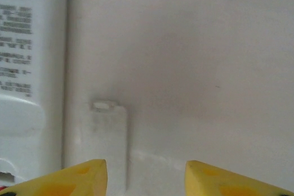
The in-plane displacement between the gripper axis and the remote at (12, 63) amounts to 6 centimeters left and 4 centimeters up.
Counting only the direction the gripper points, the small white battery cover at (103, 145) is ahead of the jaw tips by 3 centimeters.
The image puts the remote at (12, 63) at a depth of 10 centimeters.
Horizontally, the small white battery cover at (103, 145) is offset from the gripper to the left.
